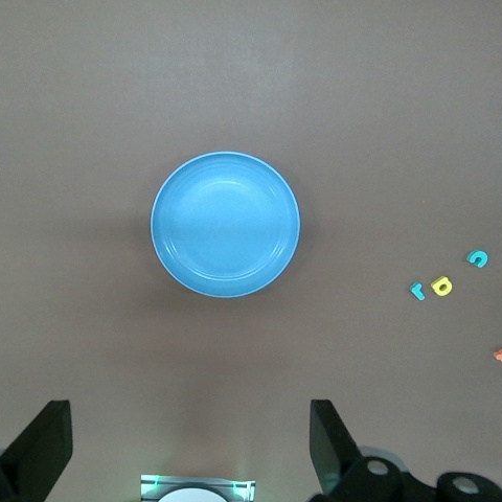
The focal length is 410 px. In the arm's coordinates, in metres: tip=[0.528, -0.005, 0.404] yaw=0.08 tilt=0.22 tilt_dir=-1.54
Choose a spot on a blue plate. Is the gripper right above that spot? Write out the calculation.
Blue plate: pixel (225, 213)
Going straight down, the gripper lands at: (212, 210)
Offset right in the image ≈ 0.018 m
Offset up in the image ≈ -0.005 m
Image right, in the arm's axes = (cos(yaw), sin(yaw)) = (cos(0.08), sin(0.08)) = (0.997, 0.080)
Image up, in the arm's axes = (-sin(yaw), cos(yaw)) = (-0.080, 0.997)
Move = offset right × image right + offset up × image up = 0.018 × (0.997, 0.080) + (-0.005) × (-0.080, 0.997) = (0.018, -0.004) m
New position = tip + move = (0.528, -0.005) + (0.018, -0.004) = (0.546, -0.009) m
Length of the move = √(0.018² + (-0.004)²) = 0.018 m
Lined up (within 0.02 m)? 0.018 < 0.02, so yes
